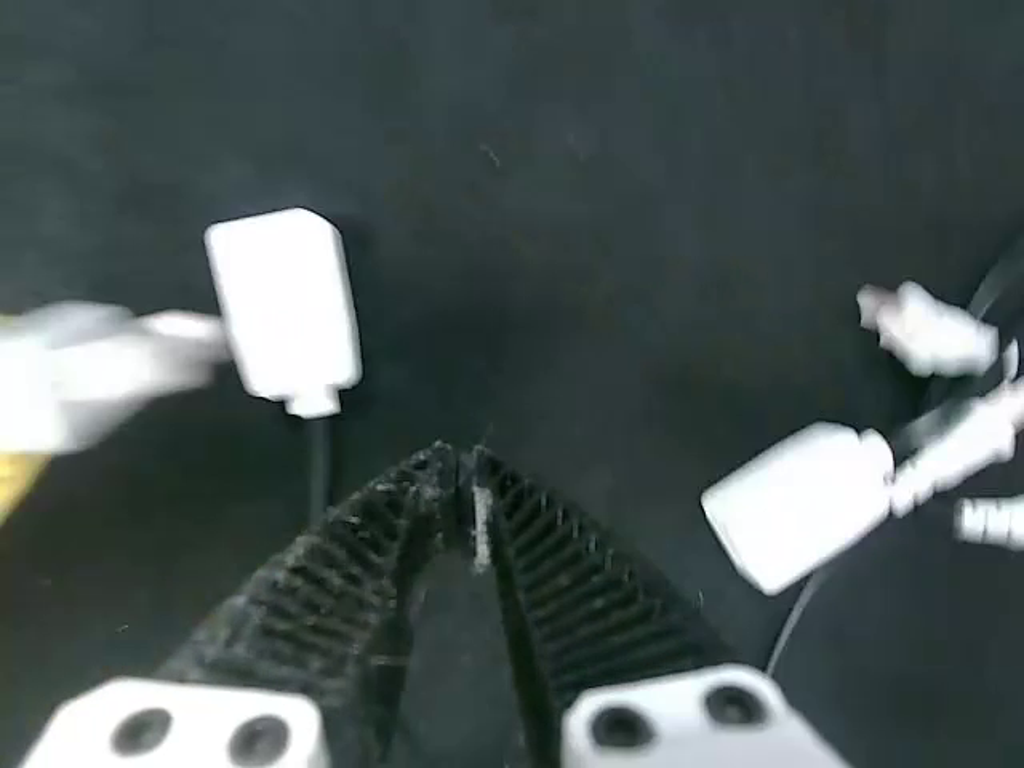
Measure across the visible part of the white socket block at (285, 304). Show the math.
Physical span ~ 5.9 cm
Edges: (267, 212), (308, 416)
Span in the image = sqrt((308 - 267)**2 + (416 - 212)**2) = 208 px
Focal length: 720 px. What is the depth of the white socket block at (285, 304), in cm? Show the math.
Depth = focal length * physical span / span in the image = 720 * 5.9 / 208 = 20.4 cm
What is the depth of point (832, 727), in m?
0.25
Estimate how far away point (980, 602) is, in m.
0.25
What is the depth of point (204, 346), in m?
0.20
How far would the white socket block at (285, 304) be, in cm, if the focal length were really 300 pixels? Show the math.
Depth = focal length * physical span / span in the image = 300 * 5.9 / 208 = 8.5 cm
